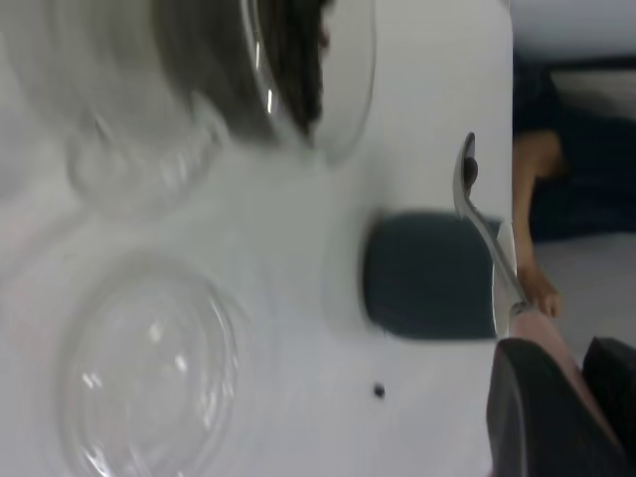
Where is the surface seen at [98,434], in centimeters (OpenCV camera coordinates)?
(-8.1, 6.8, 22.1)

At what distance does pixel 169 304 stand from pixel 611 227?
1345mm

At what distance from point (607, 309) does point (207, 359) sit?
1.565 meters

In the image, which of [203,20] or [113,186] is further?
[113,186]

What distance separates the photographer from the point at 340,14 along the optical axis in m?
0.382

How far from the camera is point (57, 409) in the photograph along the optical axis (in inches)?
8.06

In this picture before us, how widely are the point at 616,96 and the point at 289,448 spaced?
4.070 ft

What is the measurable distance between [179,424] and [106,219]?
95 mm

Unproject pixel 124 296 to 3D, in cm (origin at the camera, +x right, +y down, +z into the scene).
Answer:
(-7.5, 1.9, 22.9)

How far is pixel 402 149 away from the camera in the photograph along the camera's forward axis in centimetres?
48.9

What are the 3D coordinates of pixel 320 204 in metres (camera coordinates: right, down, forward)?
(-0.003, -0.025, 0.365)

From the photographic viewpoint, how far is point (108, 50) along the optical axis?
0.707ft

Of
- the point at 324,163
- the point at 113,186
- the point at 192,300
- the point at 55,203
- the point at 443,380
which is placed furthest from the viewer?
the point at 443,380

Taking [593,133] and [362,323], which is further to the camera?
[593,133]

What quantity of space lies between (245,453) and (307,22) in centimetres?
20.7

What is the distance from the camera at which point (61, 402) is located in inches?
8.12

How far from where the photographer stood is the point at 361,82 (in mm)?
412

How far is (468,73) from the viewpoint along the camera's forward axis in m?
0.662

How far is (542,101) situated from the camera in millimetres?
1324

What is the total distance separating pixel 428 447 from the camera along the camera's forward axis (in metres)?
0.568

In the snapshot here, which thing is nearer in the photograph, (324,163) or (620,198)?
(324,163)

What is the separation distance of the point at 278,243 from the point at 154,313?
0.096m

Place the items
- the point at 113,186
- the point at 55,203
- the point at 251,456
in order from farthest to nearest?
the point at 251,456 > the point at 113,186 > the point at 55,203
